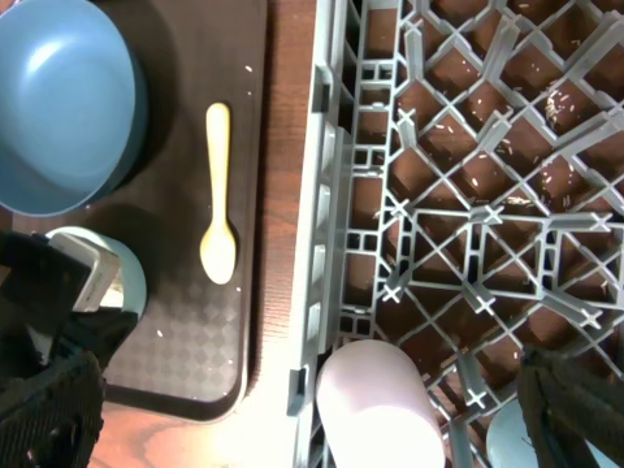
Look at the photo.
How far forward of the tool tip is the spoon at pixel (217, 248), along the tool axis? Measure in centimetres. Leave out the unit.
26.3

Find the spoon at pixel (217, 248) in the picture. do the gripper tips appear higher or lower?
lower

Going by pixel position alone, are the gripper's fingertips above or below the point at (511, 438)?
above

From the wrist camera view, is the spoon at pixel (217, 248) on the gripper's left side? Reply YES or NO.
YES

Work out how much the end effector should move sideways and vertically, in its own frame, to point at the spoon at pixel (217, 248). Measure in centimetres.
left: 7.6 and down: 9.8

